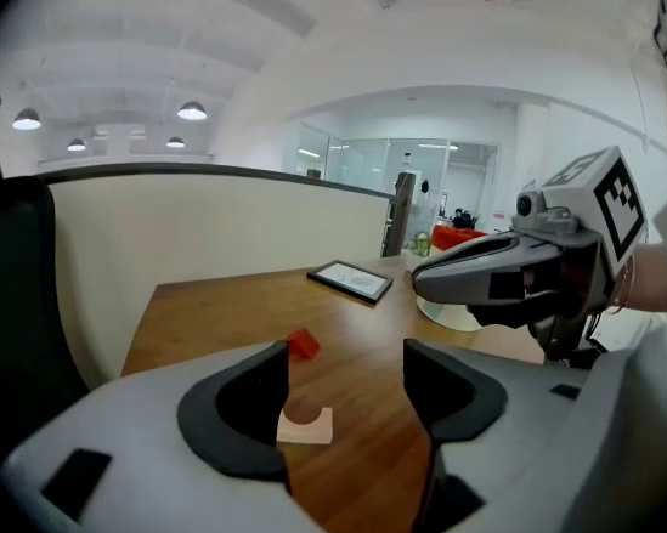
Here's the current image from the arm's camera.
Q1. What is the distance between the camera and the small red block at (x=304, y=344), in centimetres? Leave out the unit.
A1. 26.6

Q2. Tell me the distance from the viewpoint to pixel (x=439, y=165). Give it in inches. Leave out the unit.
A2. 110.1

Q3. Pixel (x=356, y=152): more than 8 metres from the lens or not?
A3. no

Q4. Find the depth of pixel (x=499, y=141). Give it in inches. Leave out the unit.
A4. 75.2

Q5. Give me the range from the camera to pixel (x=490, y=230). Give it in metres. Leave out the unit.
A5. 1.980

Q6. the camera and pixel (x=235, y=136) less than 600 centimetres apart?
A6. yes

